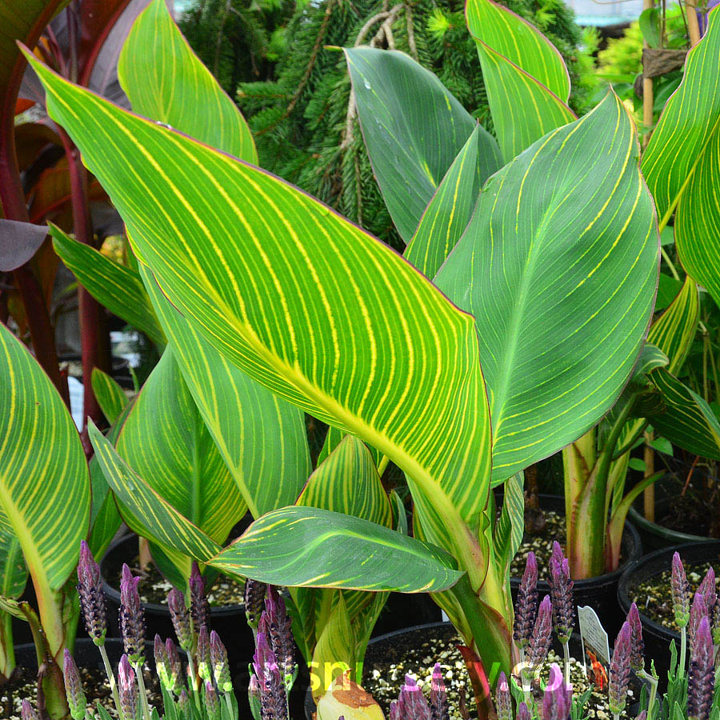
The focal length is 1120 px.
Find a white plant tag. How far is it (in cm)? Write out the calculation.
Pixel: (593, 636)
Edge pixels: (583, 606), (605, 664)
Size in pixels = sqrt((605 - 583)**2 + (664 - 606)**2) = 62 px
Real size ~ 7.0 cm
Distance = focal length * real size / size in pixels = 1120 * 7.0 / 62 = 126.5 cm
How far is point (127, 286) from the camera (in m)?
1.545
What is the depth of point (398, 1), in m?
1.831
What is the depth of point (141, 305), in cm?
157.1
